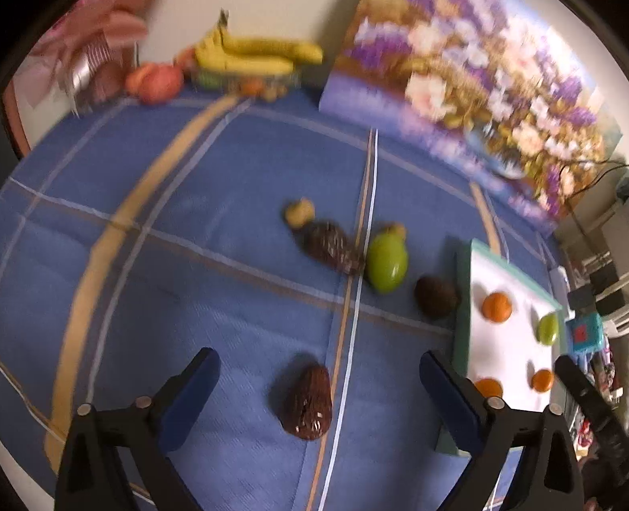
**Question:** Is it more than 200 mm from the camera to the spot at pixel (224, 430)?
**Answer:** No.

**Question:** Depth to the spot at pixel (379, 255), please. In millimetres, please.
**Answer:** About 195 mm.

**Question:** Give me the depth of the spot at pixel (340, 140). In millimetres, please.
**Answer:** About 301 mm.

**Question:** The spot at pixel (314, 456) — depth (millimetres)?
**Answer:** About 133 mm.

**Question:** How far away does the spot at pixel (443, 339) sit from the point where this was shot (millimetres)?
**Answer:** About 204 mm.

